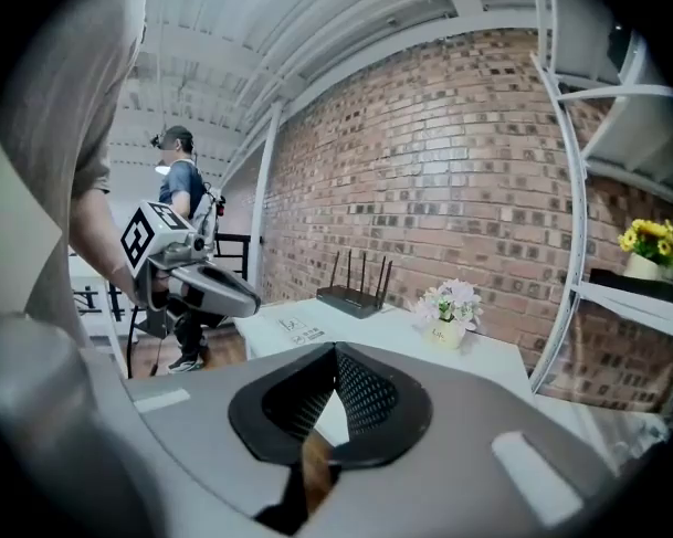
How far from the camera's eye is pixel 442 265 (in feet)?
1.969

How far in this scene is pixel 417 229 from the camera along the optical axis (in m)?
0.666

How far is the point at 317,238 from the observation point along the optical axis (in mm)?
1126

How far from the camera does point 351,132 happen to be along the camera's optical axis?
875 mm

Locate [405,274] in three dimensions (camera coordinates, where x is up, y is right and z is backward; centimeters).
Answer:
(-2.6, 30.7, -71.5)

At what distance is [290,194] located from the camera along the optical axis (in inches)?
54.41

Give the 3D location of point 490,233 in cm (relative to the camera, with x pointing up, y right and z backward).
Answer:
(12.1, 55.4, -46.7)

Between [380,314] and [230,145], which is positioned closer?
[380,314]

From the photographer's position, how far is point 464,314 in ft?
1.181

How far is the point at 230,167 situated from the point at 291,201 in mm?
3253

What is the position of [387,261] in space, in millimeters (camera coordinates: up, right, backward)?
(36, 242, -773)

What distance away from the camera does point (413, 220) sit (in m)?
0.673

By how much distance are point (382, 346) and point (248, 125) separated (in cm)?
390.0

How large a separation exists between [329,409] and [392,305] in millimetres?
596

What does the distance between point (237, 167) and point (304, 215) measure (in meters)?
3.154

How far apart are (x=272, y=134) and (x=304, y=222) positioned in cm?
117.5

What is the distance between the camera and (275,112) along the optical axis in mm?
1353

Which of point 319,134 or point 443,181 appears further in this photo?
point 319,134

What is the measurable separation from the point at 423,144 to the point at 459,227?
0.420m

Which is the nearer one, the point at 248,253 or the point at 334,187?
the point at 334,187

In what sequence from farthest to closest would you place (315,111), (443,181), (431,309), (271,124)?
1. (271,124)
2. (315,111)
3. (443,181)
4. (431,309)

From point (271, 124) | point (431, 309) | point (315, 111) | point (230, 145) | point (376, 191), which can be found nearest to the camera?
point (431, 309)

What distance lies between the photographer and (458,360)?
36.4 cm
